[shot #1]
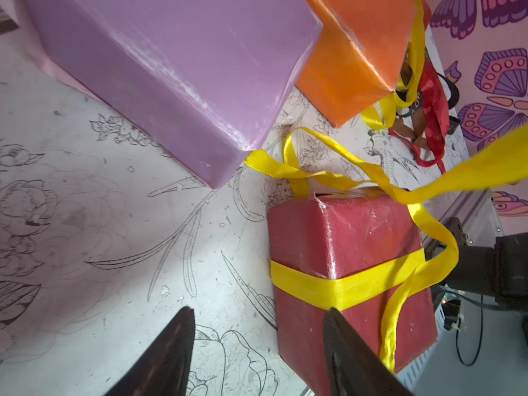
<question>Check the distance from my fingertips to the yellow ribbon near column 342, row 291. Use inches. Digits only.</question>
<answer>3.2</answer>
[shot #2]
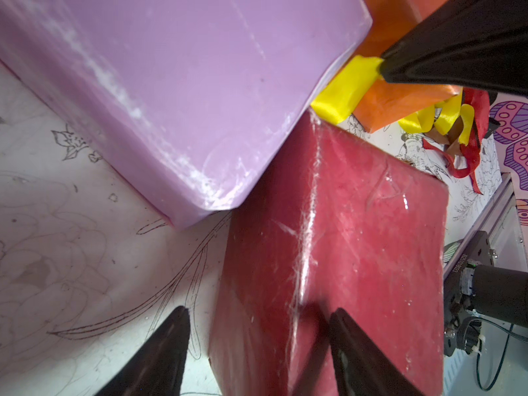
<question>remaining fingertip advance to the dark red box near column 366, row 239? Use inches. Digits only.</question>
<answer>0.9</answer>
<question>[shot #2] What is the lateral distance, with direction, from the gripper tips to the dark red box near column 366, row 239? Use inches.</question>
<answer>2.0 right</answer>
